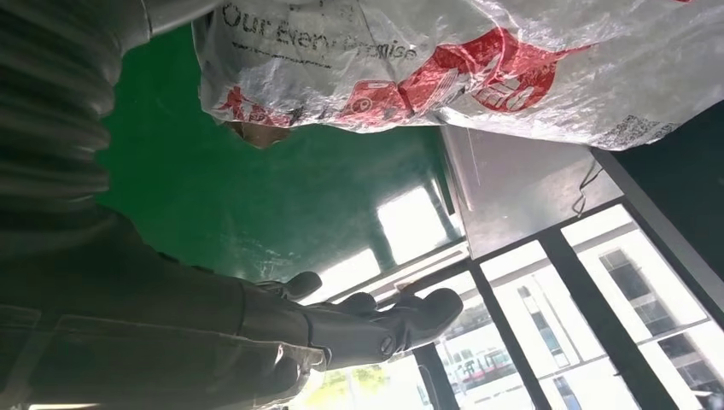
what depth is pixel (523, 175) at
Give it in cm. Looks like 40.6 cm.
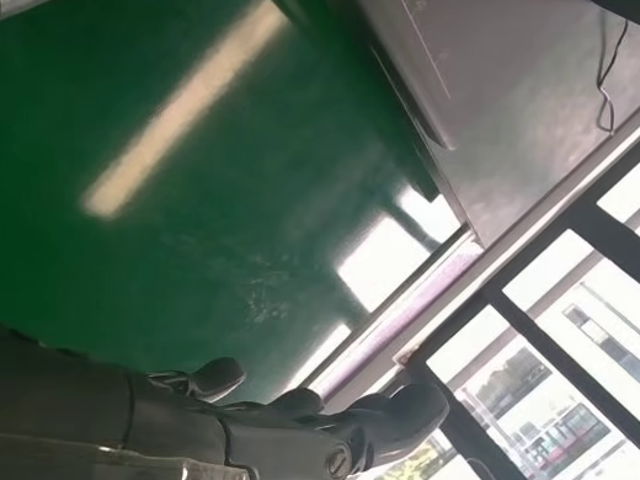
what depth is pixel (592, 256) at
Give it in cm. Looks like 226.8 cm.
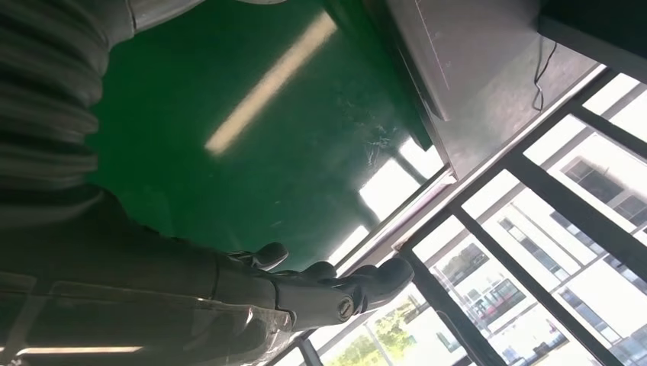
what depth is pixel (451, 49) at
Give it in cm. Looks like 33.6 cm.
